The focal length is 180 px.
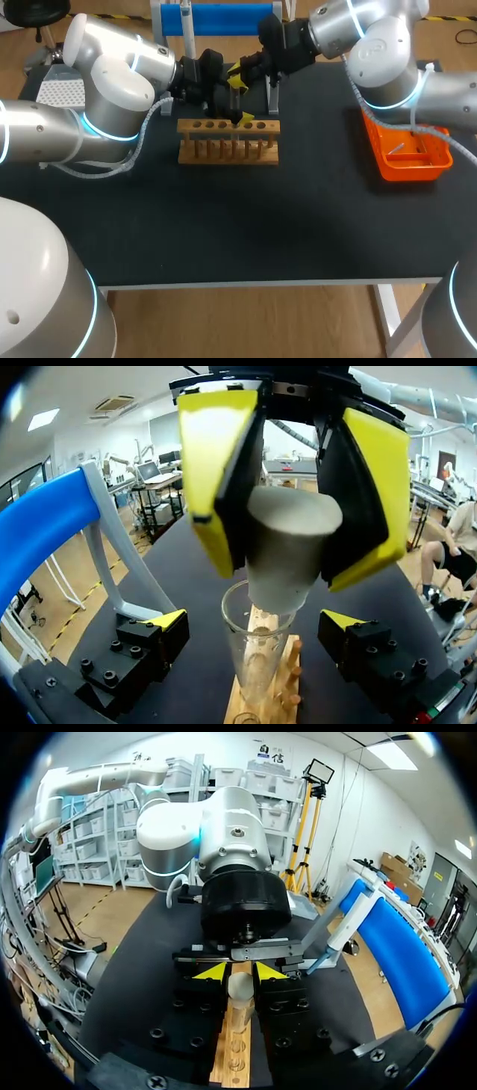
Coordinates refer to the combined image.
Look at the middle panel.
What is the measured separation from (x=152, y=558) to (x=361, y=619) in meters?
0.494

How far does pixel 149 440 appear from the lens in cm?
489.3

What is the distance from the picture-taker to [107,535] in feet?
0.564

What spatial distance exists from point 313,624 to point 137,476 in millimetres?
2809

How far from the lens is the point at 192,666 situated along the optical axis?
206mm

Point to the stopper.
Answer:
(289, 551)

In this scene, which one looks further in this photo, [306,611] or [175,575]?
[175,575]

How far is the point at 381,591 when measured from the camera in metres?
0.275

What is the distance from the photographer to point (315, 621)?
252 millimetres

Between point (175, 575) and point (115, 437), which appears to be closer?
point (175, 575)

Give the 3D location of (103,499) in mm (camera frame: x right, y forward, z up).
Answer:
(-156, 159, 52)

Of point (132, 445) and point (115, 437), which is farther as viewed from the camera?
point (132, 445)

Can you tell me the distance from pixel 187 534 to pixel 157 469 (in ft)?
6.560

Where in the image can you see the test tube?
(252,675)

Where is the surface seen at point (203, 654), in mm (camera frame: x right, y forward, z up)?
(-53, 223, -158)

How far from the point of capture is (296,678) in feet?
0.447

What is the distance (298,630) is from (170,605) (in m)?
0.197

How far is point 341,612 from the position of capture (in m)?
0.256

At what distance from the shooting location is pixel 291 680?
0.457 ft
